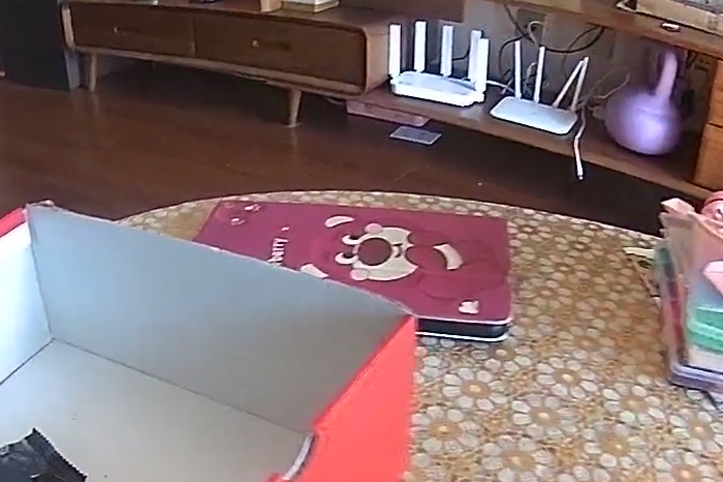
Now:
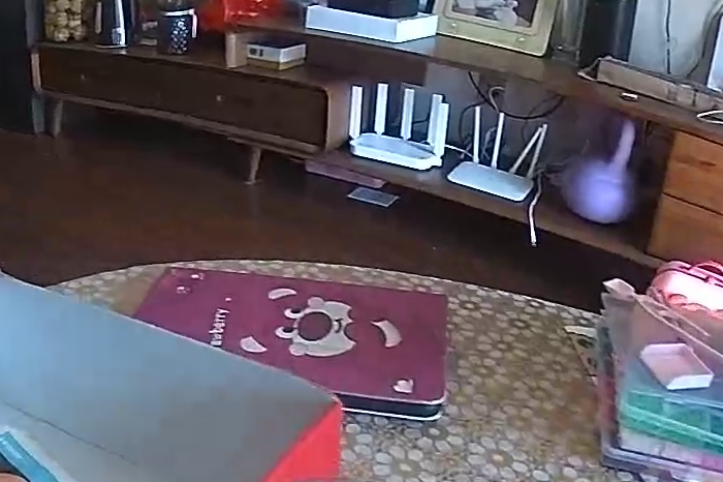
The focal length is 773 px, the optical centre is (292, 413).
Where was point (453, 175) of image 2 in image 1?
[497, 110]
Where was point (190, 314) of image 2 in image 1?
[248, 244]
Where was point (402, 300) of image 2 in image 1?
[461, 224]
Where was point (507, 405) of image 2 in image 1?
[573, 326]
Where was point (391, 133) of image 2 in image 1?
[432, 71]
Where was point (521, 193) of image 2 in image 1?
[565, 127]
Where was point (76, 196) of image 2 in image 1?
[117, 147]
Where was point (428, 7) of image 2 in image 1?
out of view
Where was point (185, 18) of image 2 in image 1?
out of view
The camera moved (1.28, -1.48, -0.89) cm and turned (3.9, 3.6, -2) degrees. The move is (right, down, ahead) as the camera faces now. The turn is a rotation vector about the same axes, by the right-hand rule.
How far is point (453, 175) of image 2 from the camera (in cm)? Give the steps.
Match in image 1: (497, 110)
Lens distortion: too large to triangulate
Estimated depth ≈ 180.5 cm
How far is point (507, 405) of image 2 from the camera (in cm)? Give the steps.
Match in image 1: (573, 326)
Lens distortion: too large to triangulate
Estimated depth ≈ 56.3 cm
